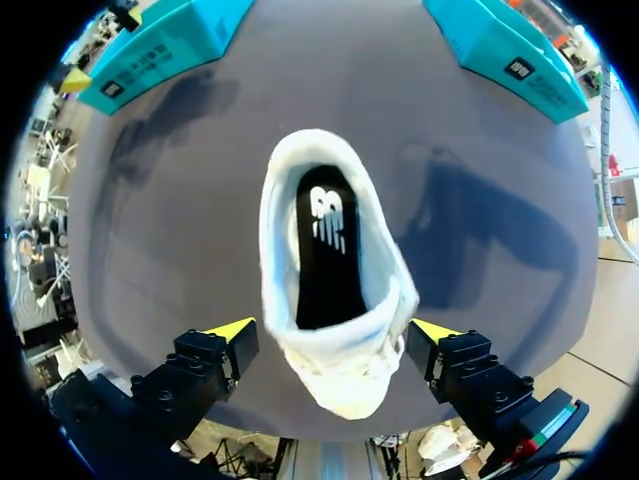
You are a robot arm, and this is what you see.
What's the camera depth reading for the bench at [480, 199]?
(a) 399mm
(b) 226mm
b

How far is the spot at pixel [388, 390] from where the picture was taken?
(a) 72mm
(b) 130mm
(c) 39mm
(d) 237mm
d

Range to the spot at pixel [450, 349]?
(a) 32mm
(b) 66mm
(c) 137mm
b

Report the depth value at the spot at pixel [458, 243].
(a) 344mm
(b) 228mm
b

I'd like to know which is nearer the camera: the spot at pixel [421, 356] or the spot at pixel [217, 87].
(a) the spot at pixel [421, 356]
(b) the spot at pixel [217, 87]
a

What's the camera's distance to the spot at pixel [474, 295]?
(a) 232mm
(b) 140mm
a

